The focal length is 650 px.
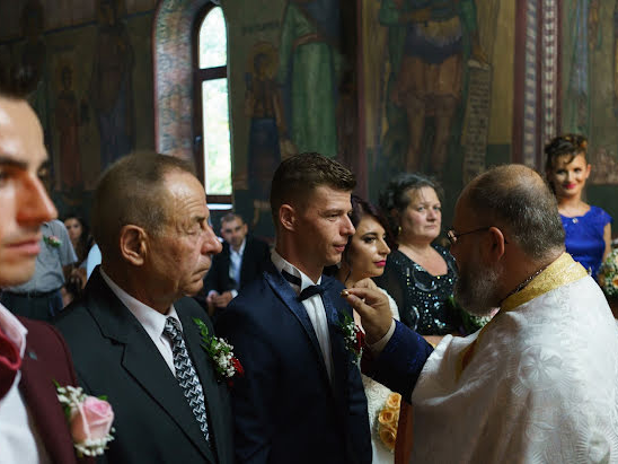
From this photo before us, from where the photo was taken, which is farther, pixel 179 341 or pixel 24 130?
pixel 179 341

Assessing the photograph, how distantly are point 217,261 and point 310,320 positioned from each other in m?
5.65

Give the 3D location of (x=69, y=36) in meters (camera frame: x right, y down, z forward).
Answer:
(-5.12, -4.17, 14.00)

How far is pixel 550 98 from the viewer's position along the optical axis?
25.8 feet

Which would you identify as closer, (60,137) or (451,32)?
(451,32)

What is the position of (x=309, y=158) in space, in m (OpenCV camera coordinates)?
(0.00, -0.29, 2.61)

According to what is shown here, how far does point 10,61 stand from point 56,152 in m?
14.2

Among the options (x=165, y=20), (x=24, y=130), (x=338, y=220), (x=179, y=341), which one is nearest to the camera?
(x=24, y=130)

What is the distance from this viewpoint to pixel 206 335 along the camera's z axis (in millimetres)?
2258

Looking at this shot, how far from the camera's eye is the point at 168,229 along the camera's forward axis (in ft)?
6.63

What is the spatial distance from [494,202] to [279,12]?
8858 millimetres

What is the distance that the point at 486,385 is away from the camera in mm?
2296

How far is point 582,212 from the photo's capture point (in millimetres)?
5753

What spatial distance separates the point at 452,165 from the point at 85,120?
872cm

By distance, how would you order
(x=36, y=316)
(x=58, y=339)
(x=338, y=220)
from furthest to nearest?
(x=36, y=316), (x=338, y=220), (x=58, y=339)

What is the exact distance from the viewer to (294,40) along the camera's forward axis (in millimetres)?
10350

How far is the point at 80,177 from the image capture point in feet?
46.3

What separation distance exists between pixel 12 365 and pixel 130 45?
12949mm

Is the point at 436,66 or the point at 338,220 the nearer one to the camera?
the point at 338,220

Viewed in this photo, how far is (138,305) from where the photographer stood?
203 cm

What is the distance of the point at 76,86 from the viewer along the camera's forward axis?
14.0 metres

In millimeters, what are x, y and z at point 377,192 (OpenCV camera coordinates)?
(978, -565, 9295)

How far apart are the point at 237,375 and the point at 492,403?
895mm
